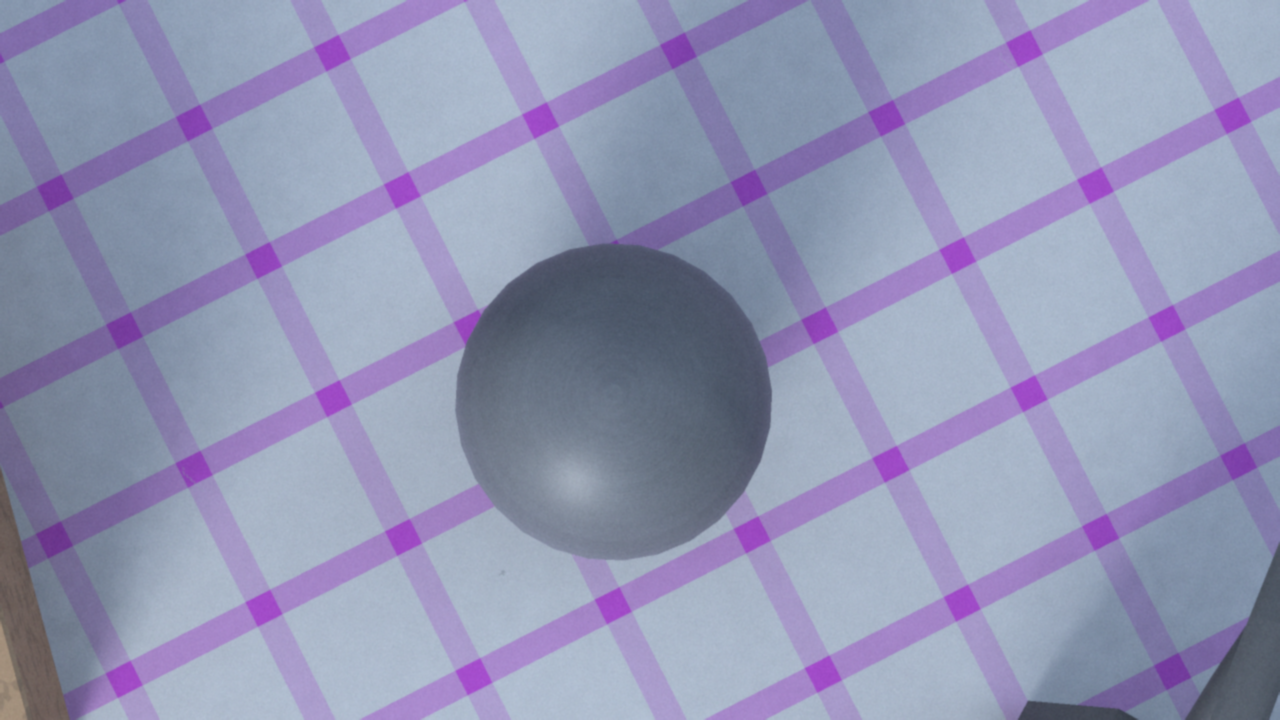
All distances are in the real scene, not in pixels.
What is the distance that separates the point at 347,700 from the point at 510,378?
0.082m

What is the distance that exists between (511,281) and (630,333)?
33 millimetres

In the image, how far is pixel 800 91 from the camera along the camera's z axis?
808mm

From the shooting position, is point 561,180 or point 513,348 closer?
point 513,348

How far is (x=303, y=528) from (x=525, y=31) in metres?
0.101

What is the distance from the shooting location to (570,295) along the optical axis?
0.755 m

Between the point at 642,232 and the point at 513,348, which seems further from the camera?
the point at 642,232

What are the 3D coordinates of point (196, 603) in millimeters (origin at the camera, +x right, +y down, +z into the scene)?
(-82, 45, 800)

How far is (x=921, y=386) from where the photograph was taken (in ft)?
2.637

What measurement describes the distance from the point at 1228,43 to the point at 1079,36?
0.028 m

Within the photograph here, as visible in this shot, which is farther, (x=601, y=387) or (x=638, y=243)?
(x=638, y=243)

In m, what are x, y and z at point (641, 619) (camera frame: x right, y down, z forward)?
(0.000, 0.048, 0.801)

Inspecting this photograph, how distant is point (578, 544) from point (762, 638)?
0.176 ft

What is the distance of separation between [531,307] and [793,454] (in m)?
0.071

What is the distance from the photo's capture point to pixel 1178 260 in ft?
2.643

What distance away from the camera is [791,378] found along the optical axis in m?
0.804

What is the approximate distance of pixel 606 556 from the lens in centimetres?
76.8

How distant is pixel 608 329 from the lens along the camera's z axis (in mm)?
750

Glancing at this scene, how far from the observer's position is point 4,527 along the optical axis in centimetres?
78.2

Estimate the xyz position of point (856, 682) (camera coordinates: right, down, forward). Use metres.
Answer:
(0.040, 0.060, 0.800)

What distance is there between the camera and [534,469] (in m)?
0.753
